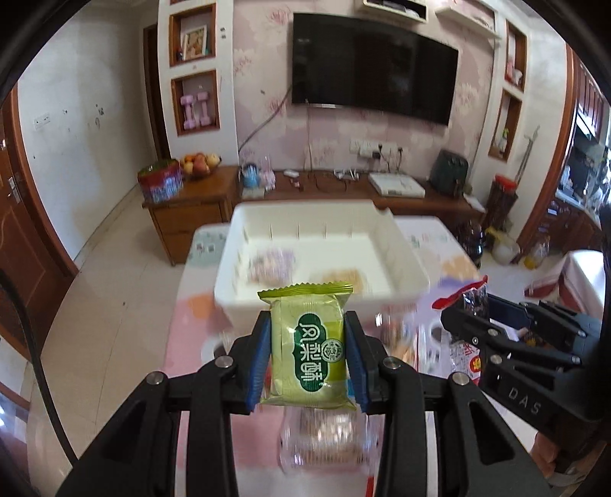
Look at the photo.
depth from camera for the surface at 327,438
Measure in cm. -> 20.8
Locate a white rectangular plastic bin and estimate the distance from the camera (cm). -> 397,245, 42.0 cm
camera to the wooden cabinet at 191,203 distance pls
Measure in cm. -> 106.4
How far does the surface at 359,416 lie from the point of view of this shot in cm? -> 22.9
Find a pink-and-lilac cartoon cloth. Give the pixel, then the depth in cm. -> 199,337, 34.4 cm
Where in the image do you see a dark green label, and how far from the camera (in cm)? -> 306,344, 10.4 cm
